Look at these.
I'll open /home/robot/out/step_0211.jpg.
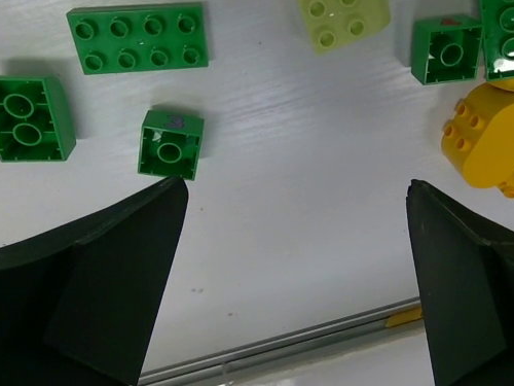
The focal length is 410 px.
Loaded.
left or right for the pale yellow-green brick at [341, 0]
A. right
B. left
A.
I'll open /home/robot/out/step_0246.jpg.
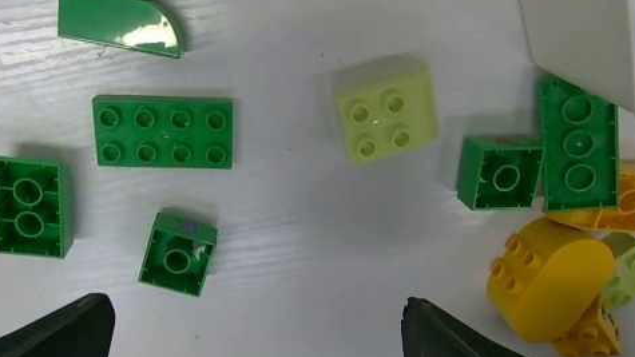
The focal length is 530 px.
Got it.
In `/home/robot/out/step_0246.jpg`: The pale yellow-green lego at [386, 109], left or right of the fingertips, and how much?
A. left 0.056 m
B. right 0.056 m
B.
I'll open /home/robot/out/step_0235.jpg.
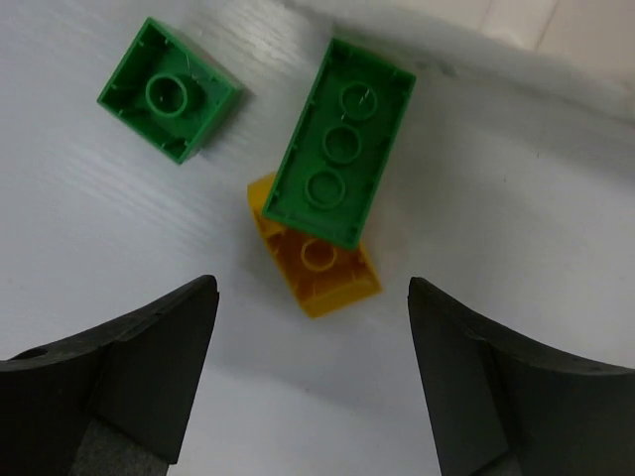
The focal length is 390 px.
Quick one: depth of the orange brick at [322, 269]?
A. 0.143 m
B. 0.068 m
A.
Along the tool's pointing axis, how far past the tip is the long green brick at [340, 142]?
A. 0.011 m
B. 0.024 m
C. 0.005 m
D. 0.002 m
B.
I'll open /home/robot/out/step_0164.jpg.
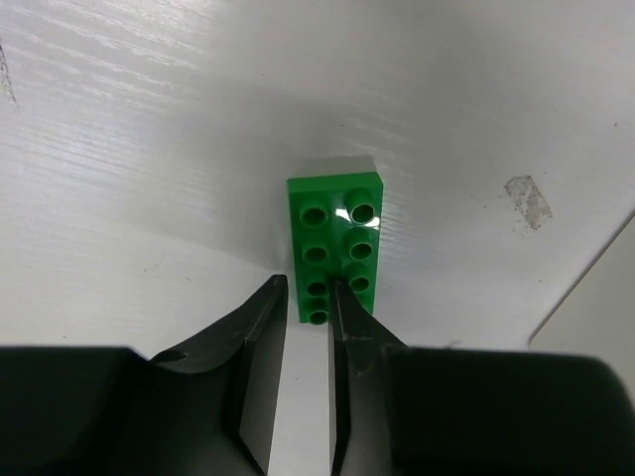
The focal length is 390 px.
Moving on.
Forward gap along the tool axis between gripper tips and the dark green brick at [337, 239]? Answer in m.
0.006 m
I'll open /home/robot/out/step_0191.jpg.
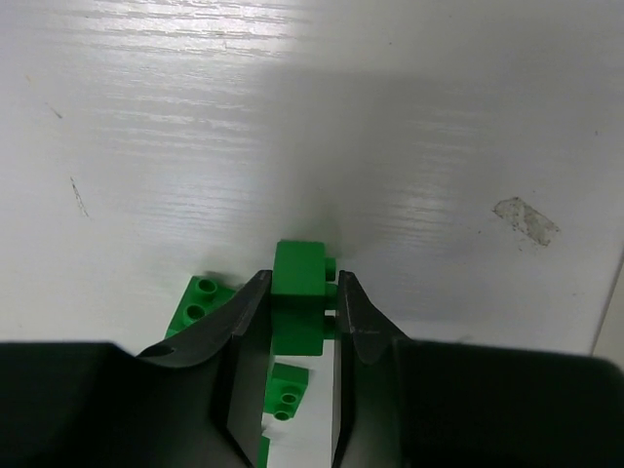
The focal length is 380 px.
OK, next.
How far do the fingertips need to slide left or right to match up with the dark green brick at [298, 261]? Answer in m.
right 0.001 m
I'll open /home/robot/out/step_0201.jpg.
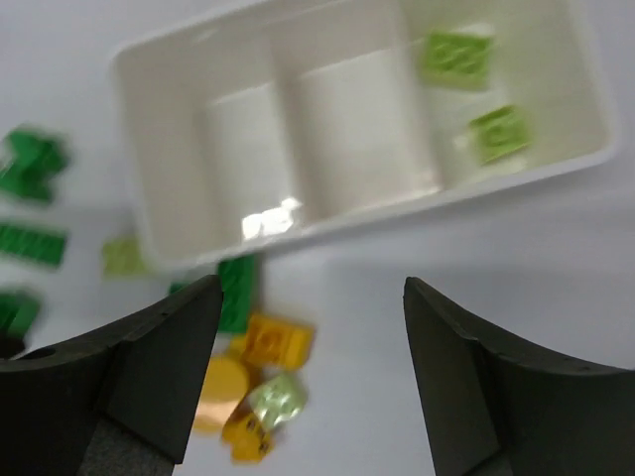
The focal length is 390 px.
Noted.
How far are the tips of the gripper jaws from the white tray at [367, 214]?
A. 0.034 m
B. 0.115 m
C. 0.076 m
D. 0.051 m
C.
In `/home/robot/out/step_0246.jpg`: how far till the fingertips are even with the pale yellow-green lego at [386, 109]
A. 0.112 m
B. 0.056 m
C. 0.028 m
A.
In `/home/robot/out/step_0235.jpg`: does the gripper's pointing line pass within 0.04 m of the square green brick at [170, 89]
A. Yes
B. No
B.
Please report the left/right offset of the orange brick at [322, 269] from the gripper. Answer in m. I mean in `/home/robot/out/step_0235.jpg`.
right 0.005 m
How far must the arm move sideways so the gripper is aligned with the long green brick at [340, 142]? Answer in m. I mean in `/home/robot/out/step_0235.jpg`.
right 0.010 m
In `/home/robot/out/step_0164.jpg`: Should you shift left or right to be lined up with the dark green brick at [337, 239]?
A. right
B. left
A.
